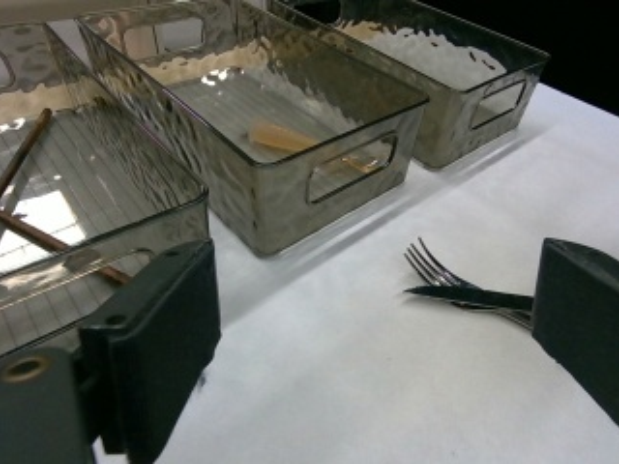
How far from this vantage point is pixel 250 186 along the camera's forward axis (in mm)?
242

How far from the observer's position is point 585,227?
12.66 inches

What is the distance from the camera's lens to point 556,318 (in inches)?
3.35

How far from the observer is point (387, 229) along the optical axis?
308 millimetres

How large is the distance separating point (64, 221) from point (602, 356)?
30.9 centimetres

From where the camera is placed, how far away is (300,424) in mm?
206

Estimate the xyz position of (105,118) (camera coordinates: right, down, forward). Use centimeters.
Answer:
(-14.4, -8.1, 31.1)

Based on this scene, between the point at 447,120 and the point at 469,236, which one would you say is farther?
the point at 447,120

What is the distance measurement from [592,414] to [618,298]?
0.193 m

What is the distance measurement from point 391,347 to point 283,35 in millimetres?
307

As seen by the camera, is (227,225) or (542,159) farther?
(542,159)

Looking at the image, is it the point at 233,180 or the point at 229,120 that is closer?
the point at 233,180

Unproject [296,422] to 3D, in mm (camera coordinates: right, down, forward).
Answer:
(-6, 93, 206)

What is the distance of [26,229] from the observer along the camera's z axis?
277mm

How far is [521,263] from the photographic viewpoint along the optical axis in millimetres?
289

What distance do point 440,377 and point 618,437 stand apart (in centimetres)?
9.5

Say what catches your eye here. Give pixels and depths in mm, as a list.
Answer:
- knife (471, 296): 256 mm

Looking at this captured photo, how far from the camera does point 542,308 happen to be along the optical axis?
0.089 metres
